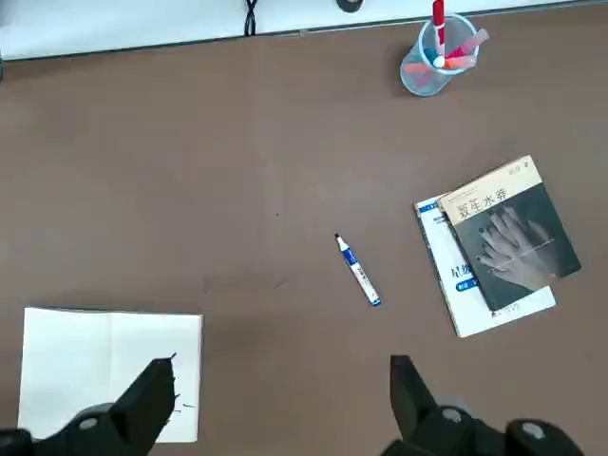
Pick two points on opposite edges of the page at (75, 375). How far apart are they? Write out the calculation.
Real size ≈ 14.3 cm
Opposite edges: (22, 372), (109, 377)
Apparent size = √((109 - 22)² + (377 - 372)²) = 87 px
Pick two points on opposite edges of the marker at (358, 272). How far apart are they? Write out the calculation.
Real size ≈ 14.0 cm
Opposite edges: (336, 233), (377, 305)
Apparent size = √((377 - 336)² + (305 - 233)²) = 83 px
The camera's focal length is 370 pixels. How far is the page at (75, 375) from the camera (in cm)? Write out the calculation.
Depth = focal length · real size / apparent size = 370 · 14.3 / 87 = 60.8 cm
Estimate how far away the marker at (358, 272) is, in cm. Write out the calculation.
Depth = focal length · real size / apparent size = 370 · 14.0 / 83 = 62.4 cm
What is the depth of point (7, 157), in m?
0.614
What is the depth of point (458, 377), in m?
0.622
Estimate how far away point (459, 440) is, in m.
0.086
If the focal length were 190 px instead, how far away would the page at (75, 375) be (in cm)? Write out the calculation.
Depth = focal length · real size / apparent size = 190 · 14.3 / 87 = 31.2 cm
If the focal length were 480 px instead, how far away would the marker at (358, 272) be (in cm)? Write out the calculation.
Depth = focal length · real size / apparent size = 480 · 14.0 / 83 = 81.0 cm
